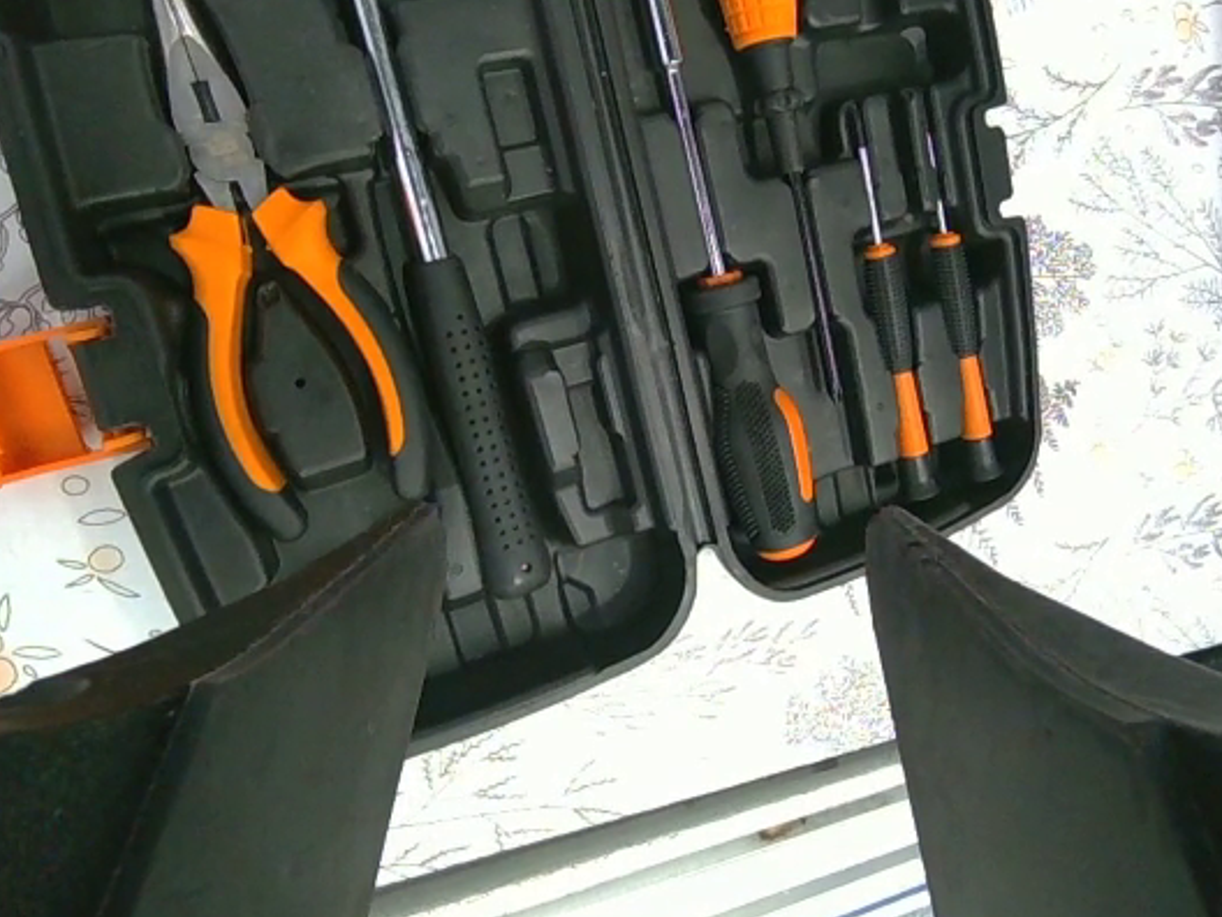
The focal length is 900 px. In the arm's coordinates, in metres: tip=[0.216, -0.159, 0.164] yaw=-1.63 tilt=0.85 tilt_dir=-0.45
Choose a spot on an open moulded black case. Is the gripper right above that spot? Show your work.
Open moulded black case: at (68, 96)
Spot straight below the gripper: (483, 428)
Offset right in the picture ≈ -0.101 m
Offset up in the picture ≈ 0.085 m
Picture right, in the arm's axes = (cos(yaw), sin(yaw)) = (cos(-1.63), sin(-1.63)) = (-0.059, -0.998)
Picture up, in the arm's axes = (-sin(yaw), cos(yaw)) = (0.998, -0.059)
Move = offset right * picture right + offset up * picture up = -0.101 * (-0.059, -0.998) + 0.085 * (0.998, -0.059) = (0.091, 0.096) m
New position = tip + move = (0.216, -0.159) + (0.091, 0.096) = (0.307, -0.063) m
Distance to move = sqrt(0.091^2 + 0.096^2) = 0.132 m
Lined up (within 0.02 m)? 0.132 >= 0.02, so no
